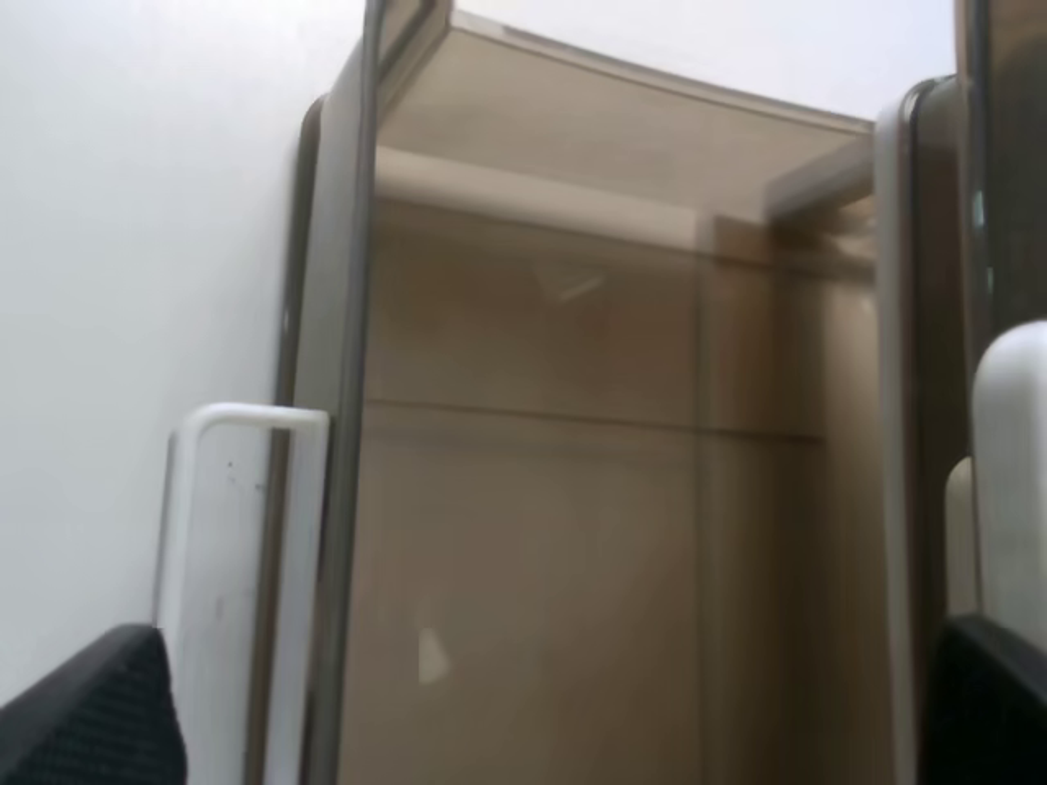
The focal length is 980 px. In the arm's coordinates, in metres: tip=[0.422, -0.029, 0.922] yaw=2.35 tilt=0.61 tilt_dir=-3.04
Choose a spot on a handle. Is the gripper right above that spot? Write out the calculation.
Handle: at (223, 538)
Going straight down, the gripper lands at: (330, 568)
Gap right in the image ≈ -0.015 m
Gap up in the image ≈ 0.003 m
Image right, in the arm's axes = (cos(yaw), sin(yaw)) = (cos(2.35), sin(2.35)) = (-0.703, 0.711)
Image up, in the arm's axes = (-sin(yaw), cos(yaw)) = (-0.711, -0.703)
Move = gap right × image right + gap up × image up = -0.015 × (-0.703, 0.711) + 0.003 × (-0.711, -0.703) = (0.008, -0.013) m
New position = tip + move = (0.422, -0.029) + (0.008, -0.013) = (0.430, -0.042) m
Length of the move = √(0.008² + (-0.013)²) = 0.015 m
Lined up (within 0.02 m)? 0.015 < 0.02, so yes
